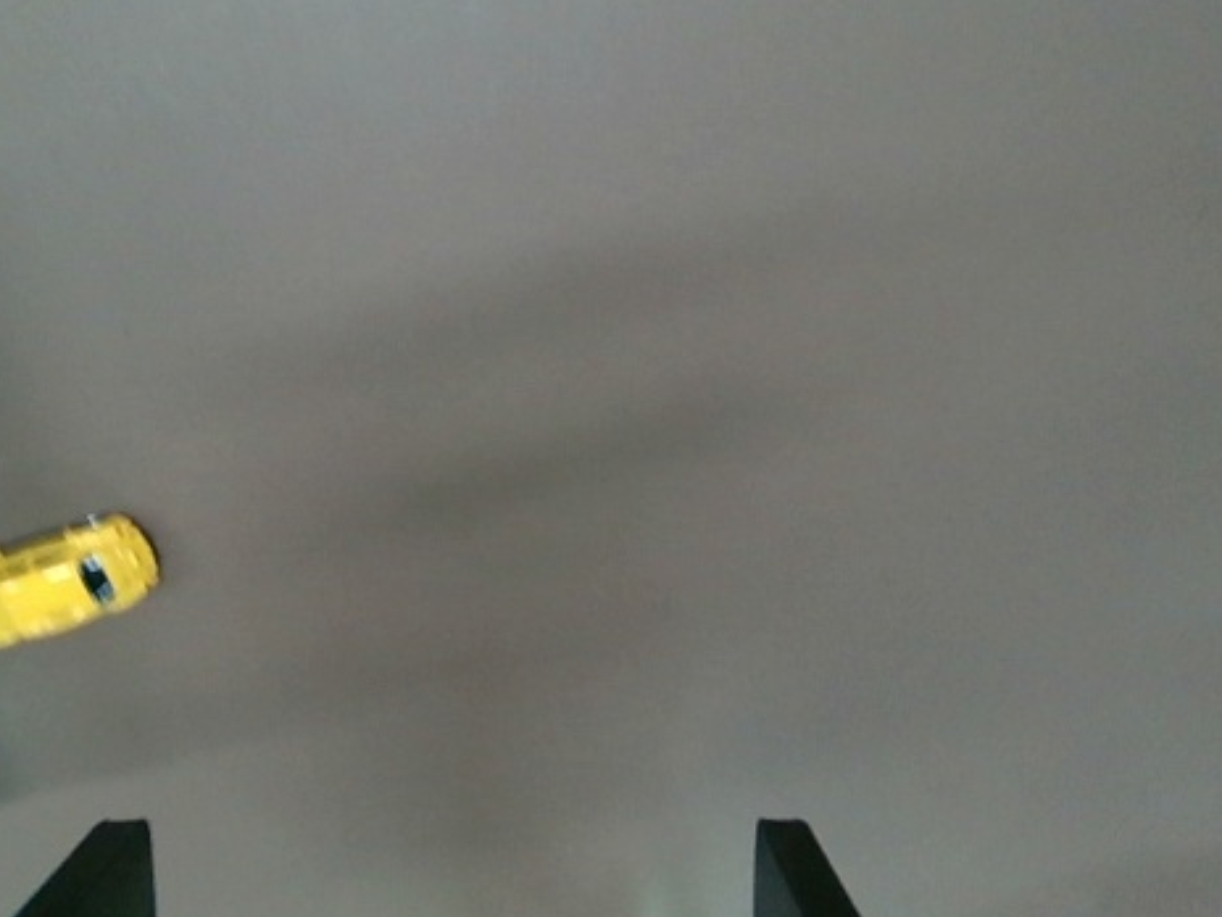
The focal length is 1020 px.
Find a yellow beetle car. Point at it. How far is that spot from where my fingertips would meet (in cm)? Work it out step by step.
Where the fingertips would meet: pixel (457, 837), depth: about 16.4 cm
Yellow beetle car: pixel (35, 586), depth: about 51.0 cm
Forward = object depth - fingertip depth = 51.0 - 16.4 = 34.6 cm
Right of the fingertips: about -23.4 cm
Down from the fingertips: about 0.5 cm
Total distance = sqrt(forward^2 + right^2 + down^2) = sqrt(34.6^2 + (-23.4)^2 + 0.5^2) = 41.8 cm
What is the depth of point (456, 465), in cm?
52.3
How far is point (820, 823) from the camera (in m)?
0.62
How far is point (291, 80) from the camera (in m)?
0.45
